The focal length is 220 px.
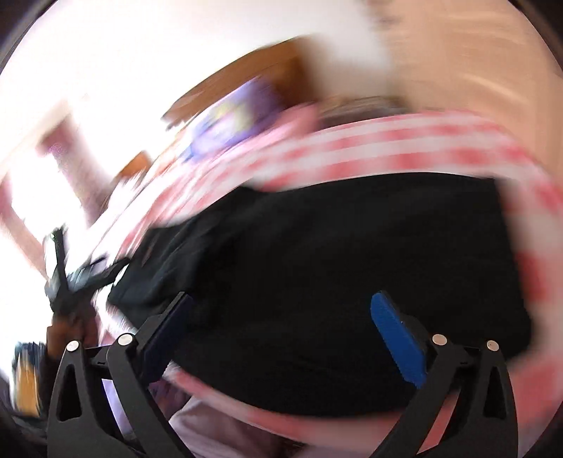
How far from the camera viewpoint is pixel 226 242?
310 mm

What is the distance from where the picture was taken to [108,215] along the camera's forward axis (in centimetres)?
241.7

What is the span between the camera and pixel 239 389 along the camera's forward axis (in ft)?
0.549

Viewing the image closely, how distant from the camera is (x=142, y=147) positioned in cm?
246.1

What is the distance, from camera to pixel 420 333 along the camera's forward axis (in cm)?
6.8

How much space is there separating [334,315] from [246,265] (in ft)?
0.425

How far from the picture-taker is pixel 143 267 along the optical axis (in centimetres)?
39.2

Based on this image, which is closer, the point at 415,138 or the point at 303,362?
the point at 303,362

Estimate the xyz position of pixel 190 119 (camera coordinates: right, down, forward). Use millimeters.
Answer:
(-964, -1195, 1873)

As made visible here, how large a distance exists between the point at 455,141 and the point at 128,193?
345.5 centimetres

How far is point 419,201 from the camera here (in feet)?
0.747

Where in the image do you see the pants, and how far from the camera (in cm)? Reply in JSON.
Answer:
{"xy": [334, 282], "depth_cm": 21.0}

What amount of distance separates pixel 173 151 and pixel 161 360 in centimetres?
196.3

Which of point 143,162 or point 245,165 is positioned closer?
point 245,165

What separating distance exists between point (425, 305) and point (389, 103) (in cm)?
156.8

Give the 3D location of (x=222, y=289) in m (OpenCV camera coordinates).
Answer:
(-0.077, 0.069, 0.263)

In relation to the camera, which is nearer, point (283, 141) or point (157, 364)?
point (157, 364)

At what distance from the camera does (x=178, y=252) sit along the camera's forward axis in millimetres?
341
